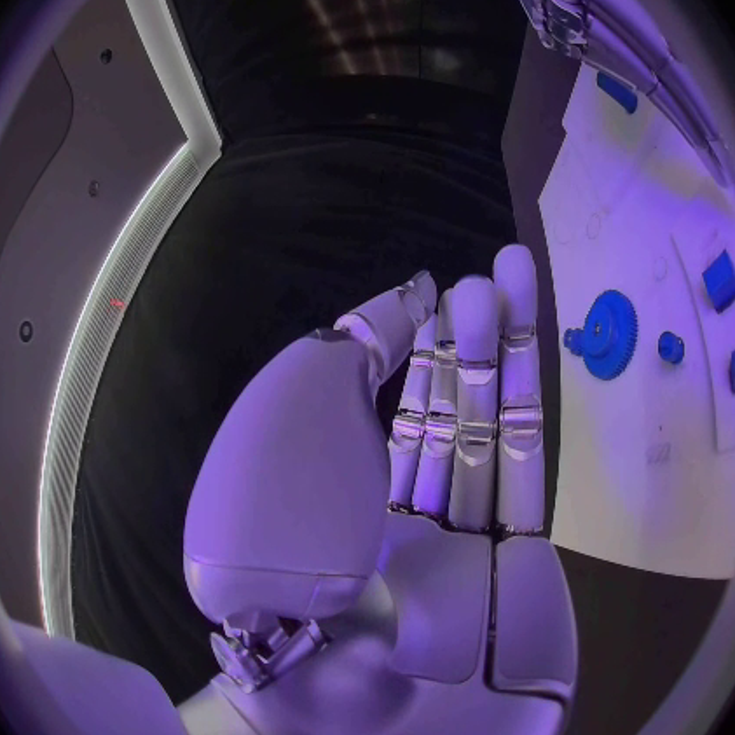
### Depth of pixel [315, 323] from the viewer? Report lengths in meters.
0.691 m

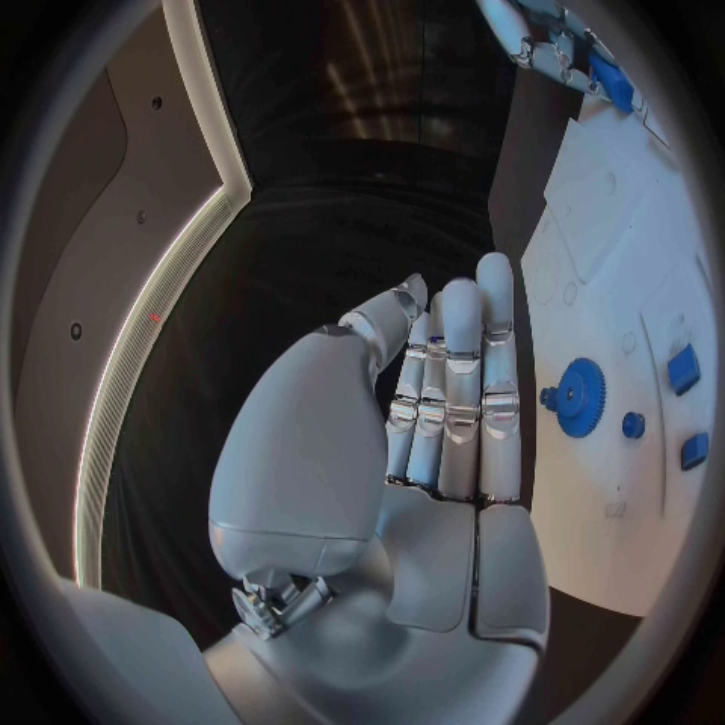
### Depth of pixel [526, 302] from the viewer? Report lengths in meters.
0.283 m

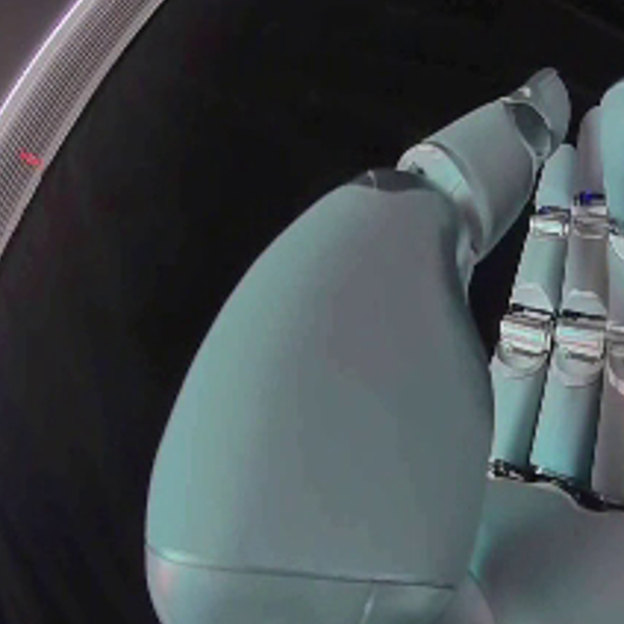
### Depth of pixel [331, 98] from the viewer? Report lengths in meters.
0.833 m

